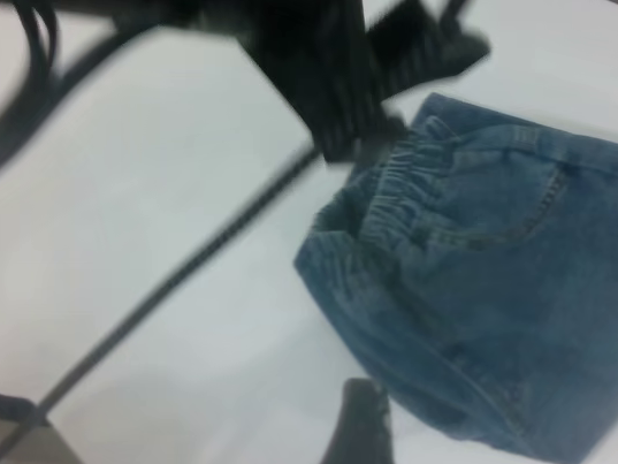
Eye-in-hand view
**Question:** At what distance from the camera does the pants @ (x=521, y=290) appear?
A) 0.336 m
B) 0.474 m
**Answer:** B) 0.474 m

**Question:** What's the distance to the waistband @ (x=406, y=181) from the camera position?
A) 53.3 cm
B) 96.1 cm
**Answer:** A) 53.3 cm

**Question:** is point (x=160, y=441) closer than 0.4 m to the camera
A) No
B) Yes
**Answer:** A) No

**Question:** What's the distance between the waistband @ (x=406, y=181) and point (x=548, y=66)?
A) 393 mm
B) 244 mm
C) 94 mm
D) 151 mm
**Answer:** D) 151 mm

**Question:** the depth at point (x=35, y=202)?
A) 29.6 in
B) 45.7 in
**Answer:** A) 29.6 in

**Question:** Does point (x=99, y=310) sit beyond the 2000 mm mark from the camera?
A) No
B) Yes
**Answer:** A) No

